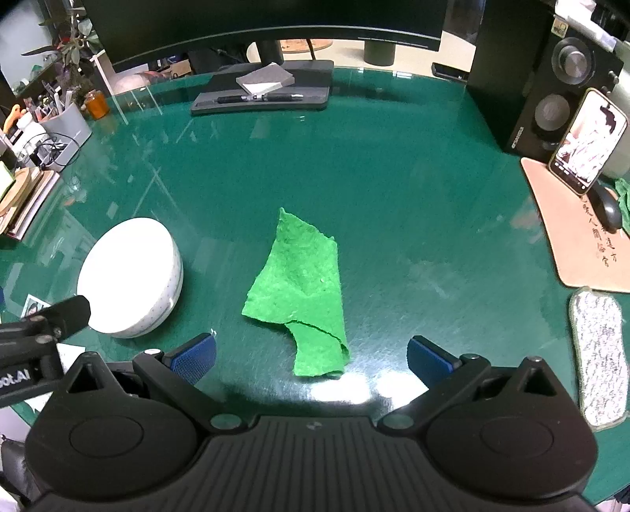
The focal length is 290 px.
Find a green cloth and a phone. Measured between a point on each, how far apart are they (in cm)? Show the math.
Green cloth: pixel (296, 290), depth ≈ 23.3 cm
Phone: pixel (443, 71), depth ≈ 50.9 cm
Offset in the image plane ≈ 56.1 cm
Depth offset = 50.9 − 23.3 = 27.6 cm
Distance = √(offset in the image plane² + depth offset²) = √(56.1² + 27.6²) = 62.5 cm
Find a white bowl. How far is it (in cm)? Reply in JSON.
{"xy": [132, 272], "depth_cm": 20.4}
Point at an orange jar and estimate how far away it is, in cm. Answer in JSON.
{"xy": [97, 105], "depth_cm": 43.1}
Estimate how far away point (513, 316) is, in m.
0.22
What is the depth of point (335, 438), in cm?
5.1
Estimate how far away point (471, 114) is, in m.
0.37
